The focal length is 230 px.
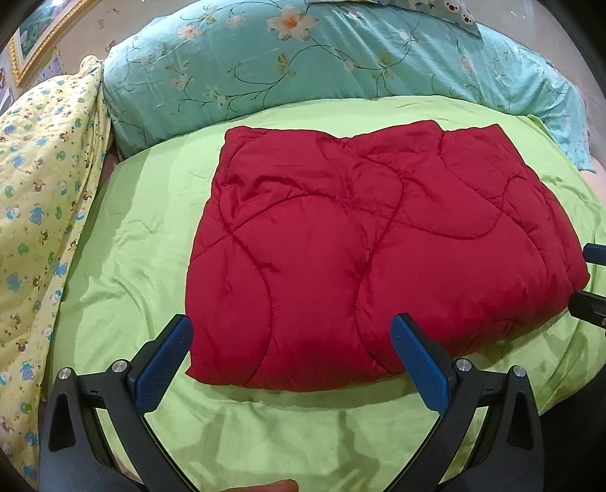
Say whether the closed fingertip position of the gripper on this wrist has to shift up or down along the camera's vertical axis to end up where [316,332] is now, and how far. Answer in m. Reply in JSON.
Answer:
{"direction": "down", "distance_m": 0.022}

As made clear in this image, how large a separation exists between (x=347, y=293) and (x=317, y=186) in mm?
108

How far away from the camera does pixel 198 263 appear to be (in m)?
0.20

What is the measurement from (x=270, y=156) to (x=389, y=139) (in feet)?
0.49

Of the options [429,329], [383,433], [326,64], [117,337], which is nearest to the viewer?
[429,329]

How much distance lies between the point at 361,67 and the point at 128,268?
2.215 feet

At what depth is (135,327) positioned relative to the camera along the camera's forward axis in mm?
259

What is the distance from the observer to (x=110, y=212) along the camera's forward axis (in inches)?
17.10

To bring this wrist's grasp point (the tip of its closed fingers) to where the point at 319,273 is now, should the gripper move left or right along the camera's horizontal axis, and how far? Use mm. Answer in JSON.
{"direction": "right", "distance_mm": 21}

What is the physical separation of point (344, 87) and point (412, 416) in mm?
665

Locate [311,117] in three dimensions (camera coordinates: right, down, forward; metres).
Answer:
(0.046, -0.302, 0.482)

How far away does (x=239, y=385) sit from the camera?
17.2 cm

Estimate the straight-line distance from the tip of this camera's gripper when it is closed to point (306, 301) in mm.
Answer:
33

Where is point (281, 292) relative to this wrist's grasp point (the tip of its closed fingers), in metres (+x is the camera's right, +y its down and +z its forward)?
(-0.007, -0.003, 0.038)

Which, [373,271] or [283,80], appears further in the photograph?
[283,80]

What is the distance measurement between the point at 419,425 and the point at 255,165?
318 millimetres

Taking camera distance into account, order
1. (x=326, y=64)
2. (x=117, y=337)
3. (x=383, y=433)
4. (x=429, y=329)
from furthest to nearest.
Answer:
(x=326, y=64) → (x=117, y=337) → (x=383, y=433) → (x=429, y=329)

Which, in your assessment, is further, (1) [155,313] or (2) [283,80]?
(2) [283,80]

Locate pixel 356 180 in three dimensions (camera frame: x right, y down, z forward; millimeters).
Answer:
(64, -68, 221)

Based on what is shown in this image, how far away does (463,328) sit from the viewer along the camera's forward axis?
0.13 meters

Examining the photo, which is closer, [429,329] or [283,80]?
[429,329]

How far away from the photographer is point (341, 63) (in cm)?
43.6

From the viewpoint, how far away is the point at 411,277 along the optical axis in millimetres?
152

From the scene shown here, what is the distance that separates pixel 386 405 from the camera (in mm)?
175

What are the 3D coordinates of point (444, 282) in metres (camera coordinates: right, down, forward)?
(0.109, 0.025, 0.142)

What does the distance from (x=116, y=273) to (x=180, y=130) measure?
435mm

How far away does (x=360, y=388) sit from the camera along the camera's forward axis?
0.19 metres
